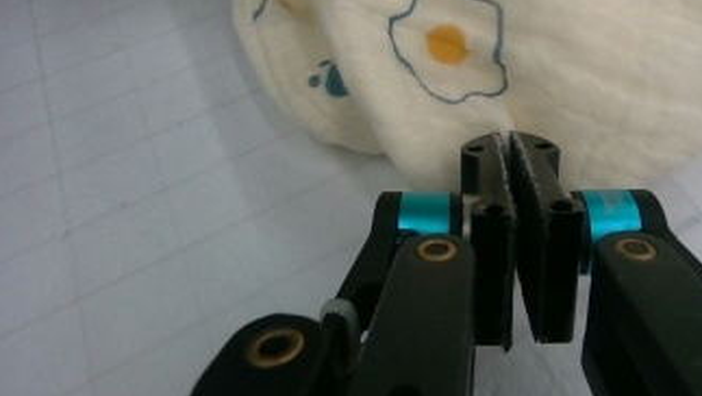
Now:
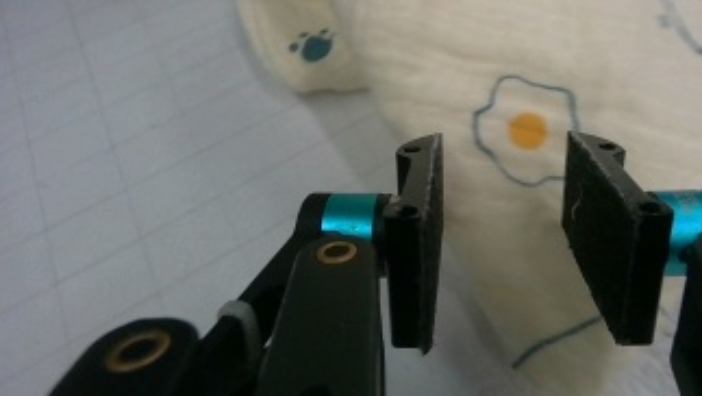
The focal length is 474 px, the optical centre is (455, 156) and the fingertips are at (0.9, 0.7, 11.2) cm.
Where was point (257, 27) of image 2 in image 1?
[266, 59]
